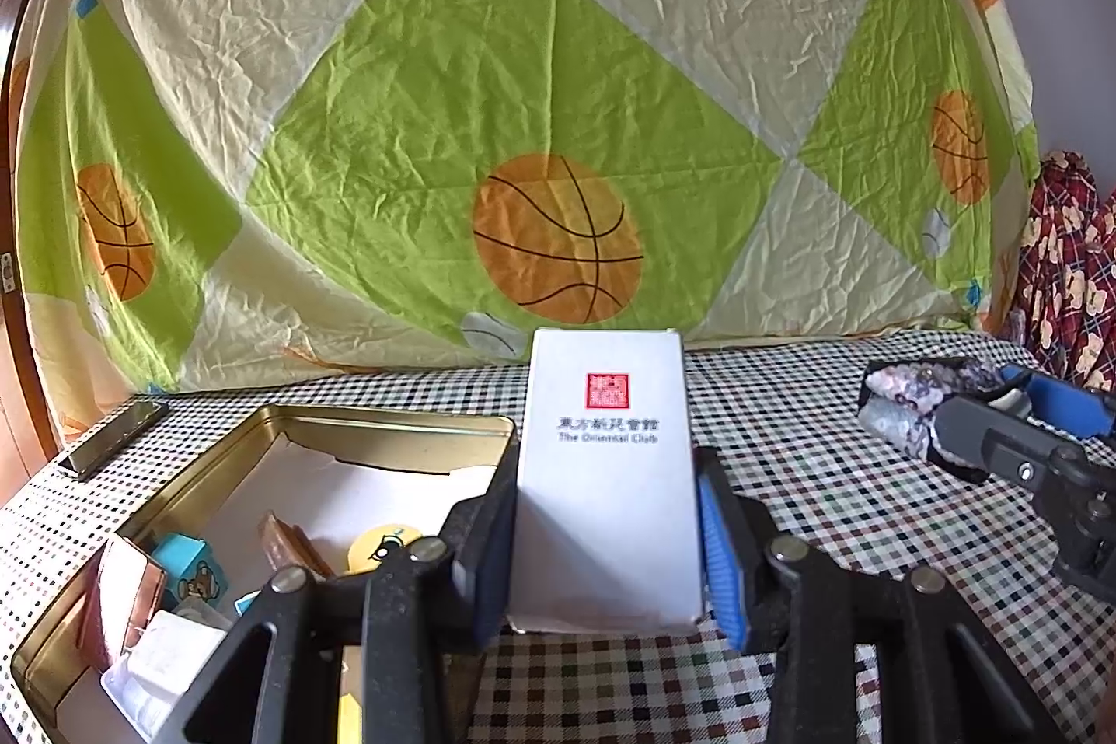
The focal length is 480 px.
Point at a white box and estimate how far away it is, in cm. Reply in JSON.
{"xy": [605, 474], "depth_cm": 10.3}
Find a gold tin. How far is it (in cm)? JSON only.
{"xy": [374, 422], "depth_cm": 28.0}
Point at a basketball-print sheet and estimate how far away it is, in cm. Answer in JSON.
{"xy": [545, 117], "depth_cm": 37.8}
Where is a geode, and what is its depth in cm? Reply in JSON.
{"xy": [911, 398], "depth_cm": 13.0}
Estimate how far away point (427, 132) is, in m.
0.36
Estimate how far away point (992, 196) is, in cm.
51.6
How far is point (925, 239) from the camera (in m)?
0.50
